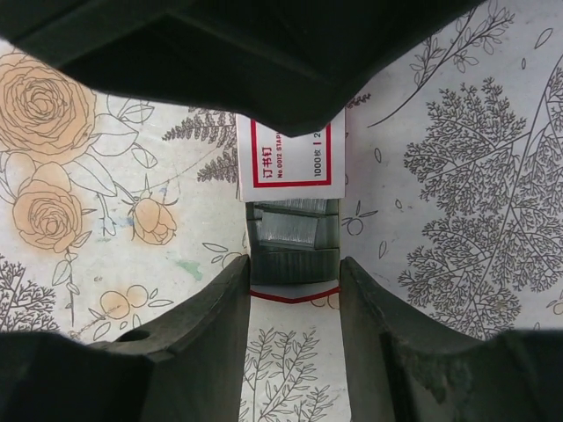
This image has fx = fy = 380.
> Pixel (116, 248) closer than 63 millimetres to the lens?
Nope
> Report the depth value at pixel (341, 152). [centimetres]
Estimated at 12.9 centimetres.
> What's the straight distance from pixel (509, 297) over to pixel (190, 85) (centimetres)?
The distance is about 15.6 centimetres.
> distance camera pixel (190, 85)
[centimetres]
Approximately 7.9 centimetres.
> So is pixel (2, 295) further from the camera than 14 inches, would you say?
Nope
